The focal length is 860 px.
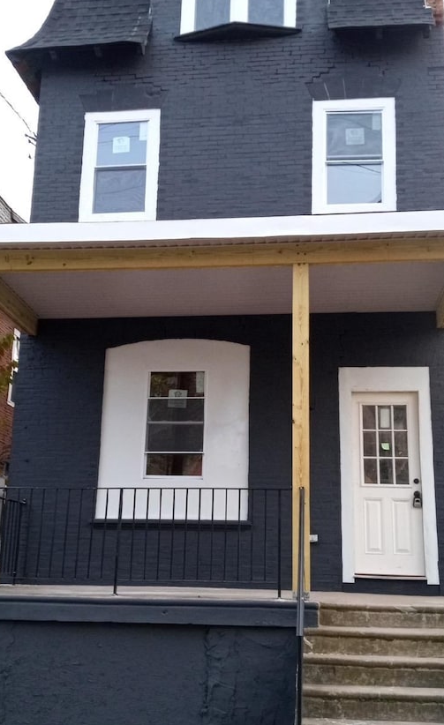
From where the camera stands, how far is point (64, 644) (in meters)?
6.72

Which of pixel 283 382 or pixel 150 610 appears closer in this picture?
pixel 150 610

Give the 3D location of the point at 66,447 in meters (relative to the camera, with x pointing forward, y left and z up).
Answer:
(9.03, 1.62, -0.89)

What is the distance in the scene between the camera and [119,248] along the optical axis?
24.7 ft

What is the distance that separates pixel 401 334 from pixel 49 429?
3.78 meters

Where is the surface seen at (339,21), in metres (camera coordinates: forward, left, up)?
(9.43, -1.29, 3.74)

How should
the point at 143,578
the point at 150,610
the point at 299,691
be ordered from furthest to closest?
the point at 143,578 > the point at 150,610 > the point at 299,691

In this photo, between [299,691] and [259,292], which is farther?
[259,292]

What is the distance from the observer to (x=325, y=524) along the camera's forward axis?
8416mm

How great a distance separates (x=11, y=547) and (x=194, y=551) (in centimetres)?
188

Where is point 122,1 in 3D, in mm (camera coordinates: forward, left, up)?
(10293, 1194, 4330)

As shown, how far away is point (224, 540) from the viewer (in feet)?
27.2

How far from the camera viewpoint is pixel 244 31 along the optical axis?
31.9ft

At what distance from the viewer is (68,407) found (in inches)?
359

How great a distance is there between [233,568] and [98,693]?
7.27ft

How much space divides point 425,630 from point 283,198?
4.74 metres

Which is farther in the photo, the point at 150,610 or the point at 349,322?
the point at 349,322

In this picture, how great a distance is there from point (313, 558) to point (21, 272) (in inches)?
152

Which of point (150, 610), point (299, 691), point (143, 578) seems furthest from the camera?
point (143, 578)

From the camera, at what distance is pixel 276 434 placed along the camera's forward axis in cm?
871

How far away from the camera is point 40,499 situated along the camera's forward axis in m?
8.95

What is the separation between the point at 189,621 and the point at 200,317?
3.54 meters

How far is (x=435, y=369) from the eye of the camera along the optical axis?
8.65 m
